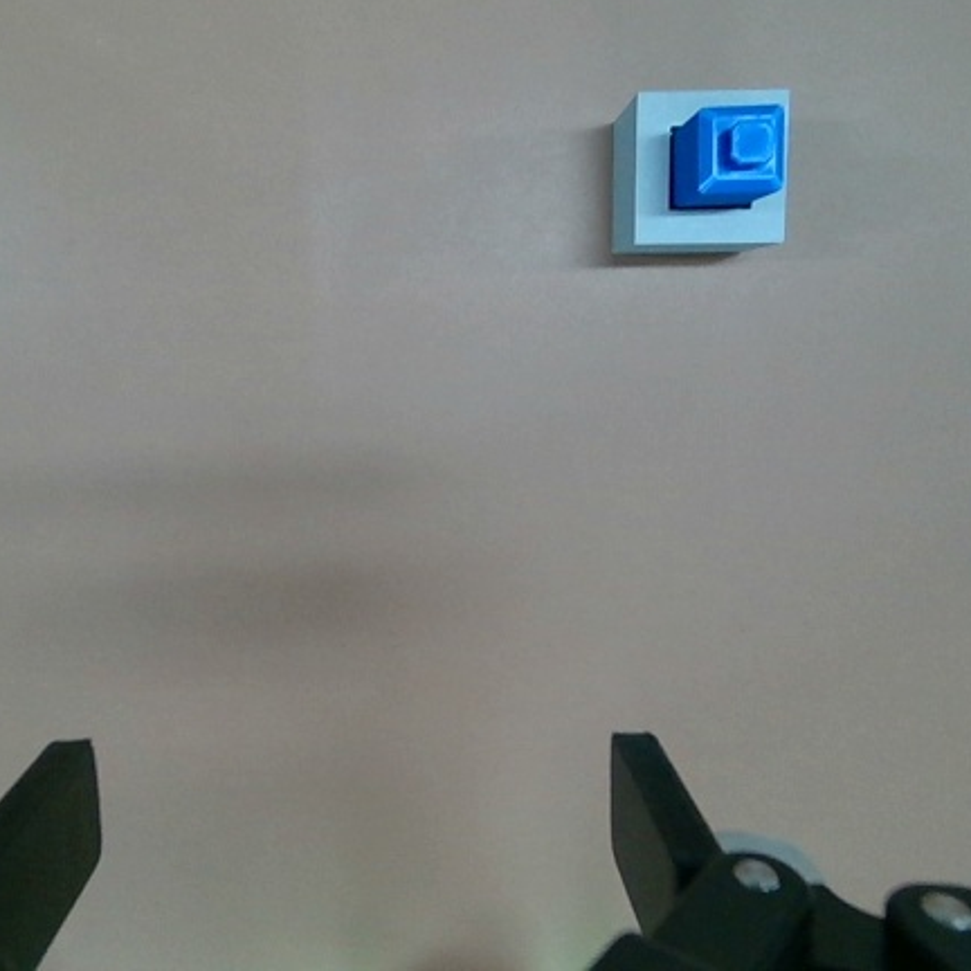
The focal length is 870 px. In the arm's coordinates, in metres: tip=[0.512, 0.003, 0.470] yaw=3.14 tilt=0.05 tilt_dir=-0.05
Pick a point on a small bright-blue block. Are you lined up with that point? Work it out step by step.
Small bright-blue block: pixel (729, 162)
Spot straight below the gripper: (442, 423)
Error right in the picture ~ 0.162 m
Error up in the picture ~ 0.155 m
Picture right, in the arm's axes = (cos(yaw), sin(yaw)) = (cos(3.14), sin(3.14)) = (-1.000, 0.002)
Picture up, in the arm's axes = (-sin(yaw), cos(yaw)) = (-0.002, -1.000)
Move = error right * picture right + error up * picture up = 0.162 * (-1.000, 0.002) + 0.155 * (-0.002, -1.000) = (-0.162, -0.155) m
New position = tip + move = (0.512, 0.003) + (-0.162, -0.155) = (0.350, -0.152) m
Length of the move = sqrt((-0.162)**2 + (-0.155)**2) = 0.224 m
Lined up (within 0.02 m)? 0.224 >= 0.02, so no
